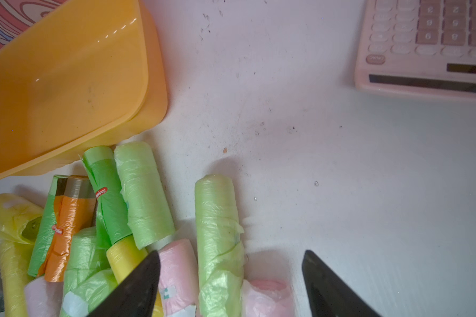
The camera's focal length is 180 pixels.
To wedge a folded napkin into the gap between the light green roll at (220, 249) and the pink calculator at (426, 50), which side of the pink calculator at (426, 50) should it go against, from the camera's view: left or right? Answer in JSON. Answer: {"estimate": "left"}
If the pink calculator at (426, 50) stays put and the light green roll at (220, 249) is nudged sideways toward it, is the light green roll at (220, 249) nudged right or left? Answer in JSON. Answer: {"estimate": "right"}
